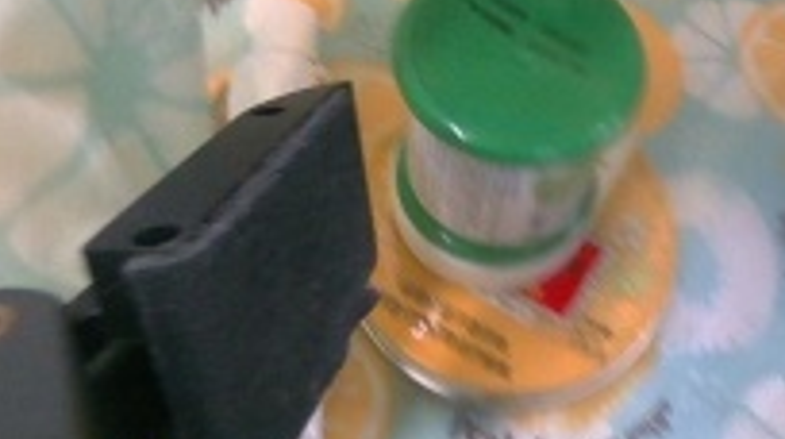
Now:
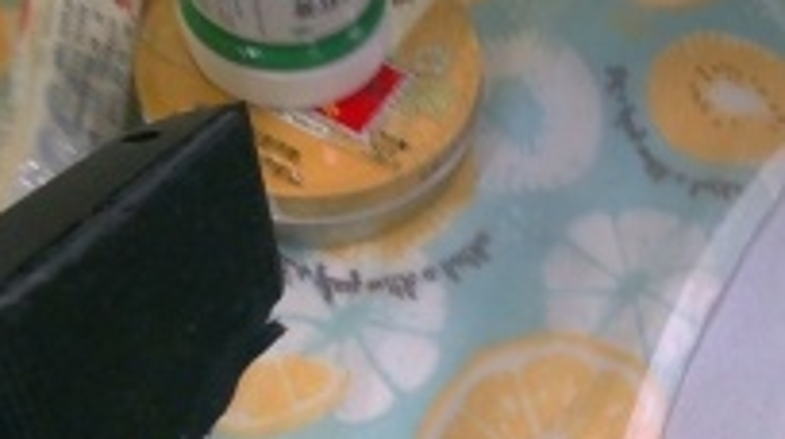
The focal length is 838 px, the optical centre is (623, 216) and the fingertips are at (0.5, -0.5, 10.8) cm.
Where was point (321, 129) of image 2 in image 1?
[526, 313]
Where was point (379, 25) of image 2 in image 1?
[587, 214]
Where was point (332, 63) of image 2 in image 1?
[543, 255]
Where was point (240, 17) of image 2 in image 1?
[473, 227]
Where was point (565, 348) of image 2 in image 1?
out of view
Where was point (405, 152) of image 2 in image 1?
[609, 340]
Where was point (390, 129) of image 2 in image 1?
[593, 312]
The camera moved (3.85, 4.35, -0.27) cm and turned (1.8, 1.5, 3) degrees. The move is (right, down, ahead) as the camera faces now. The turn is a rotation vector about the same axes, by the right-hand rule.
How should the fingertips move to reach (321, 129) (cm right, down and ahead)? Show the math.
In image 1: (526, 313)
Lens distortion: small
Corrected for the turn = (526, 313) rotated by (-1.8, -1.5, -3) degrees = (509, 346)
Disparity in y = 346 - 129 = 217 px
Pixels from centre = 346 - 216 = 130 px
Depth = (focal length * move down - pixels from centre * move ahead) / disparity = (838 * 4.35 - 130 * (-0.27)) / 217 = (3645.3 - (-35.1)) / 217 = 3680.4 / 217 = 17.0 cm
Right of the camera = (x - centre x) * depth / focal length = (321 - 623) * 17.0 / 838 = -6.1 cm
Down from the camera = (y - centre y) * depth / focal length = (129 - 216) * 17.0 / 838 = -1.8 cm
From the fingertips = (right, down, depth) - fingertips = (-6.1, -1.8, 17.0) - (0.5, -0.5, 10.8) = (-6.6, -1.3, 6.2) cm
Between the fingers? no
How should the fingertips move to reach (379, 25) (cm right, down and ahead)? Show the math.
In image 1: (587, 214)
Lens distortion: small
Corrected for the turn = (587, 214) rotated by (-1.8, -1.5, -3) degrees = (566, 243)
Disparity in y = 243 - 25 = 218 px
Pixels from centre = 243 - 216 = 27 px
Depth = (focal length * move down - pixels from centre * move ahead) / disparity = (838 * 4.35 - 27 * (-0.27)) / 218 = (3645.3 - (-7.29)) / 218 = 3652.59 / 218 = 16.8 cm
Right of the camera = (x - centre x) * depth / focal length = (379 - 623) * 16.8 / 838 = -4.9 cm
Down from the camera = (y - centre y) * depth / focal length = (25 - 216) * 16.8 / 838 = -3.8 cm
From the fingertips = (right, down, depth) - fingertips = (-4.9, -3.8, 16.8) - (0.5, -0.5, 10.8) = (-5.4, -3.3, 6.0) cm
Between the fingers? no
